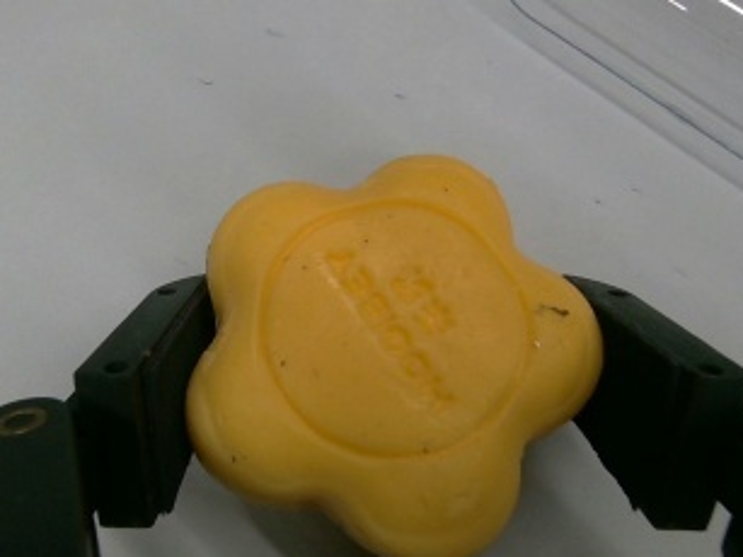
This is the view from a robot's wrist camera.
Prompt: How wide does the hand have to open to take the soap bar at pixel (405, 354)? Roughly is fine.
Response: 2 inches.

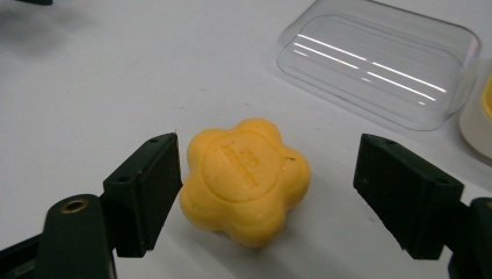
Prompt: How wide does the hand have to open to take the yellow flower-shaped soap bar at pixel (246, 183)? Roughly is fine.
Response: 2 inches.

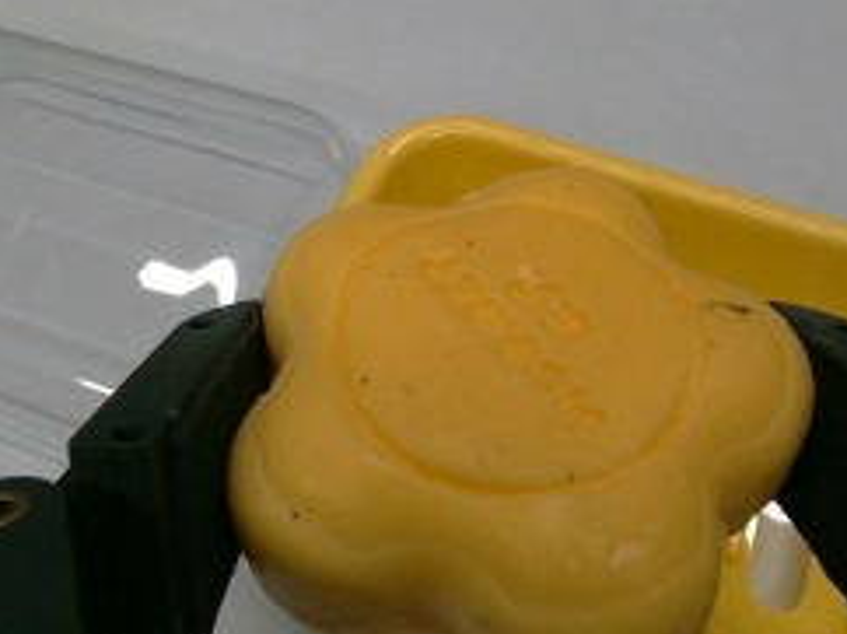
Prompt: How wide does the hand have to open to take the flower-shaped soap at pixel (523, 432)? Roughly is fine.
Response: 2 inches.

